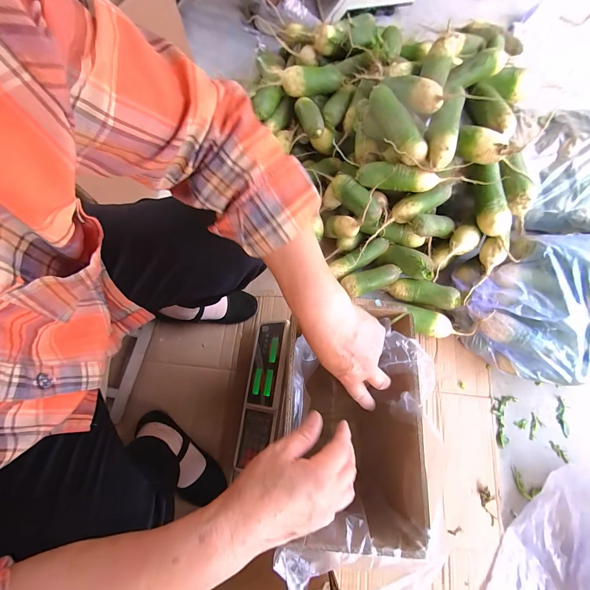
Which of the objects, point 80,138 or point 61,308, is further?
point 61,308

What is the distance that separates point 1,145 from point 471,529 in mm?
877

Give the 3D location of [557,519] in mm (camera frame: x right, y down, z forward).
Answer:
(532, 458, 565)

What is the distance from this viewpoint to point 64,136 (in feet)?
0.541

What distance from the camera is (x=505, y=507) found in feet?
1.969

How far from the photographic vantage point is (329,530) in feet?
0.928

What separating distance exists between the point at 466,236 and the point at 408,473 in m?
0.574

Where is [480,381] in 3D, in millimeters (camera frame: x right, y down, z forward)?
(446, 211, 689)

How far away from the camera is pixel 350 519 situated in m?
0.287

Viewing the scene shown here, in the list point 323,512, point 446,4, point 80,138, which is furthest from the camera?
point 446,4

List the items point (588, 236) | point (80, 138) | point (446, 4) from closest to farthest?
1. point (80, 138)
2. point (588, 236)
3. point (446, 4)

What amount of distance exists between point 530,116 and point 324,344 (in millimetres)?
903

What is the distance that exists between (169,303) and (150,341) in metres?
0.329

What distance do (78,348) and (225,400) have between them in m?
0.447

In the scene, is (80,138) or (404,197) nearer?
(80,138)

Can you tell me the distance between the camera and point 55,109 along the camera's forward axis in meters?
0.157

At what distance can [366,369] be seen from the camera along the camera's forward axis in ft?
1.020

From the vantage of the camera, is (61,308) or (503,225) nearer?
(61,308)

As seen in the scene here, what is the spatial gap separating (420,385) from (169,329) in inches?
23.35

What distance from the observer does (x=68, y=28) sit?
164mm

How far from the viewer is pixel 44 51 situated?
0.147 m

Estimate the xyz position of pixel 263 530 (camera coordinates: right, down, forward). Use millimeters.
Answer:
(-24, 178, 209)

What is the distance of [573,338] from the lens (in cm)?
58.2
